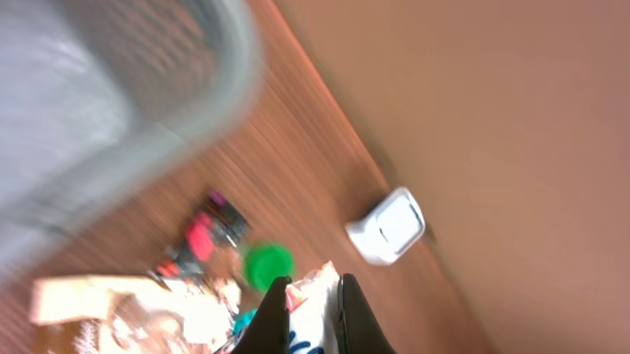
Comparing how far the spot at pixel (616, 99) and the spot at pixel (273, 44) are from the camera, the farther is the spot at pixel (273, 44).
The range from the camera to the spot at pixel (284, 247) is 0.562m.
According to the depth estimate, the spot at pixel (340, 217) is 0.636m from the camera.
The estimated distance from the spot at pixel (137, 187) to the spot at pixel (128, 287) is 0.127m.
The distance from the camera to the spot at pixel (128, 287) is 0.417m.
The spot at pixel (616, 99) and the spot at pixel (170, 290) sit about 0.599m from each other.
